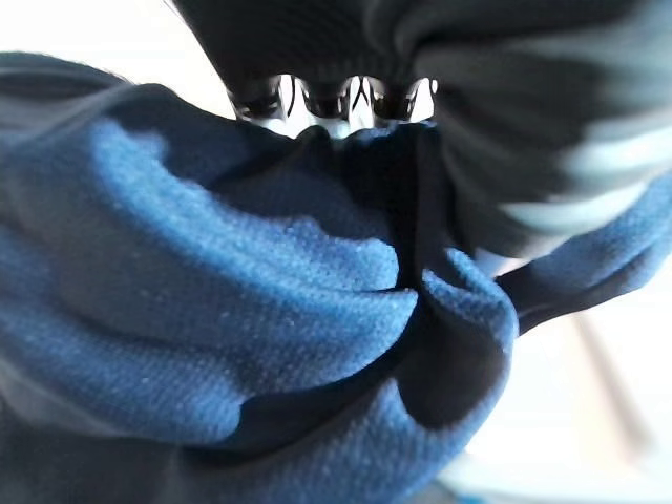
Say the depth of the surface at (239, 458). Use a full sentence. Measured from the camera, the surface at (239, 458) is 7.0 centimetres away.
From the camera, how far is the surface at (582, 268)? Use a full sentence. The photo places the surface at (582, 268) at a depth of 7.6 centimetres.
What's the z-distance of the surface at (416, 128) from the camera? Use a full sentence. Relative to the camera, the surface at (416, 128) sits at a depth of 8.1 centimetres.
